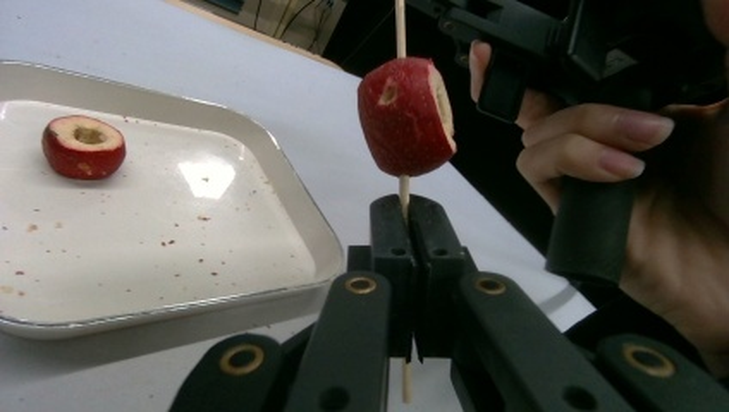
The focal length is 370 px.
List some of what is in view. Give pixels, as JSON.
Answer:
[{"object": "upright skewer", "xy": [401, 26]}]

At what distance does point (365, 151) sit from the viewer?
0.387 meters

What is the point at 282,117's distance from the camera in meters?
0.338

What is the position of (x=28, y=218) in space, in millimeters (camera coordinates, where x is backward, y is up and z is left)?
(-141, -5, 129)

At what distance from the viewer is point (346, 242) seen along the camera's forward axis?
0.811 feet

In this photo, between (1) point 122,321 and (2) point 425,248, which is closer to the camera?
(2) point 425,248

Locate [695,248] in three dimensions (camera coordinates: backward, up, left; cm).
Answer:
(-13.4, -1.5, -12.0)

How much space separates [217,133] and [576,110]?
215 mm

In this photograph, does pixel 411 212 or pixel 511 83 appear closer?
pixel 411 212

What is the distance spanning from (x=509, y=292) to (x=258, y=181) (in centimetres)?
20.0

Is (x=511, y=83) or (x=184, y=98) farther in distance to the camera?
(x=184, y=98)

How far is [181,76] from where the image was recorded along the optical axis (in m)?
0.292

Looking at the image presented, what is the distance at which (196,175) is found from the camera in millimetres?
212

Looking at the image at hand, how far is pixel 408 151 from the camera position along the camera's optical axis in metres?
0.085

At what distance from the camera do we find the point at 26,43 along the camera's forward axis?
0.220 metres

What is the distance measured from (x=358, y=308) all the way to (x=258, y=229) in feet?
0.508

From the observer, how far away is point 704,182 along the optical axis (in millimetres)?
133

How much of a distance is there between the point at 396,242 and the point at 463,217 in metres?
0.334
